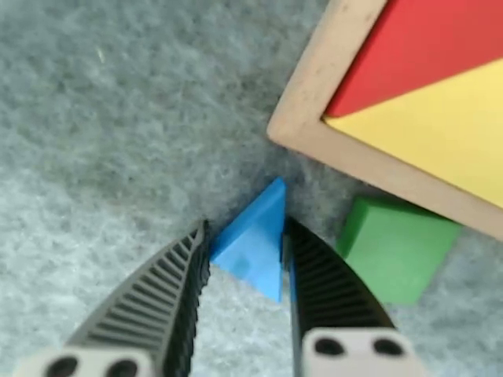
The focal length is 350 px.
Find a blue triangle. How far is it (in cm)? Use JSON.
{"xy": [255, 239], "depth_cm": 11.1}
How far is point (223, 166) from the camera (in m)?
0.11
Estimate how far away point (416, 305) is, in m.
0.14
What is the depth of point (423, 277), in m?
0.12
